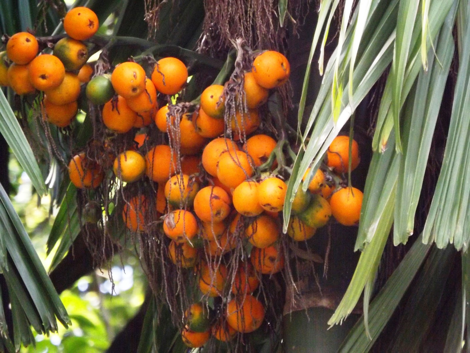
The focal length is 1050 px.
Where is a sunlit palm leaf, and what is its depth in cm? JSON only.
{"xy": [421, 131], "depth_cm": 104.4}
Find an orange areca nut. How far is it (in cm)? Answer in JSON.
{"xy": [245, 313], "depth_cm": 128.2}
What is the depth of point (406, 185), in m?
1.018
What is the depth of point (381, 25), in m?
1.074
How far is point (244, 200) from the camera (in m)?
1.123
